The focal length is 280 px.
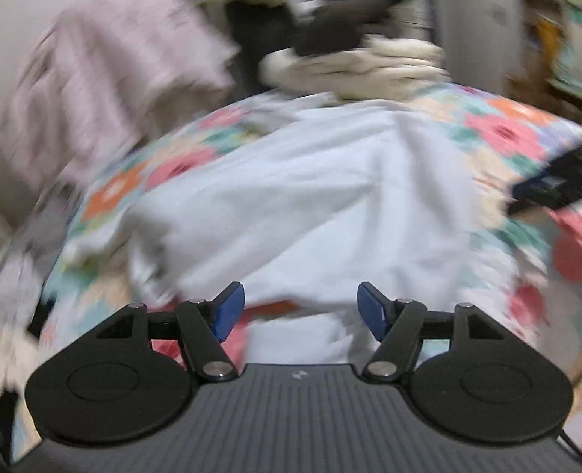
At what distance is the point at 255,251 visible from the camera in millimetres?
255

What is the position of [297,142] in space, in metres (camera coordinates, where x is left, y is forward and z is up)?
(-0.010, 0.447, 0.155)

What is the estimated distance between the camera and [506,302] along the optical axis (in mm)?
180

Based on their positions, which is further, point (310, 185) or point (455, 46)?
point (455, 46)

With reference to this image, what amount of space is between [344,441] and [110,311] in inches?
12.41

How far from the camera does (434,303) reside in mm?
190

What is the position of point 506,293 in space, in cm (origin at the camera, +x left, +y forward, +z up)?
(-18.1, 18.3, -5.1)

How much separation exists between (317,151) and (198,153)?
0.261 metres

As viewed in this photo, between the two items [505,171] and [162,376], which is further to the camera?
[505,171]

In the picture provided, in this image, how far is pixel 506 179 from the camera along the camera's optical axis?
0.284m

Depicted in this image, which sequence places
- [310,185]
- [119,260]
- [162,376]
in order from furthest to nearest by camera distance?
[119,260] → [310,185] → [162,376]

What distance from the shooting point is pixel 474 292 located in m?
0.191

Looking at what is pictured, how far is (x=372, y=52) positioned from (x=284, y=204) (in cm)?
44.9

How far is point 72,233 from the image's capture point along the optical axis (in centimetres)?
44.0

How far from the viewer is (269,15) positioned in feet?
3.071

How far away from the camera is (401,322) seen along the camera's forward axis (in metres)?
0.083

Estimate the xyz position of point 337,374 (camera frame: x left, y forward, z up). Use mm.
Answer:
(-11, 62, -34)

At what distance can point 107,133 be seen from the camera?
2.092 ft

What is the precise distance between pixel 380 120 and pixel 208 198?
0.340 meters

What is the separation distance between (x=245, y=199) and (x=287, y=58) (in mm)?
667

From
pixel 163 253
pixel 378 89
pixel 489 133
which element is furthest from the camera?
pixel 378 89

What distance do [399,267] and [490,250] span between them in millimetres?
97

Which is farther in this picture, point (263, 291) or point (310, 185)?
point (310, 185)
